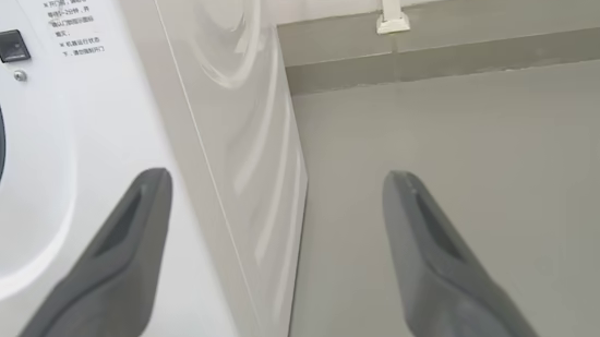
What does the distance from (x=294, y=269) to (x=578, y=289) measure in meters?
0.34

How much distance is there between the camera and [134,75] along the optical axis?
326mm

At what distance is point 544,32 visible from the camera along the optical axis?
104.8 centimetres

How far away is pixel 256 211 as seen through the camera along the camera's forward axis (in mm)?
571

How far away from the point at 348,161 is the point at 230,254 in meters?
0.49

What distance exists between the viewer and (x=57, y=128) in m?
0.37

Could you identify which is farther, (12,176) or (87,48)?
(12,176)

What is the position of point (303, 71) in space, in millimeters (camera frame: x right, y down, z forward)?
(7, -200, 1099)

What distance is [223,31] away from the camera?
0.49 metres

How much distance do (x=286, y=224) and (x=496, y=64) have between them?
2.054ft

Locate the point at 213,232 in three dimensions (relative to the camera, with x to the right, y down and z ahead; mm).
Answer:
(-69, 51, 430)

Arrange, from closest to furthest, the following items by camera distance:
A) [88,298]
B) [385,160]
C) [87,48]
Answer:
[88,298], [87,48], [385,160]

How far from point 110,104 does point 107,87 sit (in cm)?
1.3

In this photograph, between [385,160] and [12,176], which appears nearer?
[12,176]

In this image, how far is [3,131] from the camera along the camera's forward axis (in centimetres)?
38.8

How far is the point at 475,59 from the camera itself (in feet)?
3.56

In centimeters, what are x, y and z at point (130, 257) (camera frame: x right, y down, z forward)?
(-2.5, 1.3, 8.0)

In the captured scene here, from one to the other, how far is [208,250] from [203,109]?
4.33 inches

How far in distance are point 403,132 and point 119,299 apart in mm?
920

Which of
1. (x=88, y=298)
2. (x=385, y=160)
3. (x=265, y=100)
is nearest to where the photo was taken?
(x=88, y=298)

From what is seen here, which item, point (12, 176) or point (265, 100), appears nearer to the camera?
point (12, 176)

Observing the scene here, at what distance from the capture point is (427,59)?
107.9 centimetres

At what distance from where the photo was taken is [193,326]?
1.555 ft
